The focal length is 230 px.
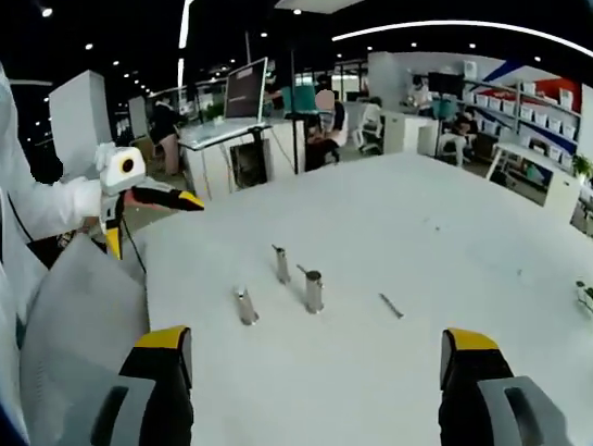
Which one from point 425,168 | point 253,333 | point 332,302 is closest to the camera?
point 253,333

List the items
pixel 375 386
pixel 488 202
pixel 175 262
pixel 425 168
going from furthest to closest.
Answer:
pixel 425 168
pixel 488 202
pixel 175 262
pixel 375 386

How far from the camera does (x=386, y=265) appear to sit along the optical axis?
37.2 cm

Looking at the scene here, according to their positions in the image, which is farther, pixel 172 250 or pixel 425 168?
pixel 425 168

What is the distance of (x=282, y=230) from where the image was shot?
0.494 m

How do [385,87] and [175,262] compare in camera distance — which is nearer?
[175,262]

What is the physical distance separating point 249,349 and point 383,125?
3.753 metres

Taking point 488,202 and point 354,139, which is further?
point 354,139

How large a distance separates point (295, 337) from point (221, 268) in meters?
0.196

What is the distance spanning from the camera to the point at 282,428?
16.8 centimetres

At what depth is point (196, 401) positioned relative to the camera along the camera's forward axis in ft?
0.620

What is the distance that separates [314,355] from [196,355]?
15.6 centimetres

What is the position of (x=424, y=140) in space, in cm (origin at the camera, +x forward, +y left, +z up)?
(325.5, -210.8, 139.1)

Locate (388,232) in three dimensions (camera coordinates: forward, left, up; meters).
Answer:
(0.457, -0.192, -0.019)

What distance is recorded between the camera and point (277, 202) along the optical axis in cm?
60.9

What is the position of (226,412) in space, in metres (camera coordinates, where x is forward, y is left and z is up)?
(0.182, 0.081, -0.208)

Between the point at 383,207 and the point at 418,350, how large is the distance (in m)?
0.388

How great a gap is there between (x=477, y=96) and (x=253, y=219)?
5450mm

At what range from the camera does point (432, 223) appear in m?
0.473

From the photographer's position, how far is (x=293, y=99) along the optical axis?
69.65 inches

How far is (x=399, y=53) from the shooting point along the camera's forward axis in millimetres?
4093

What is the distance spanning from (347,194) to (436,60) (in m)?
5.539

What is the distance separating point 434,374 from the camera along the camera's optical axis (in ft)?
0.637
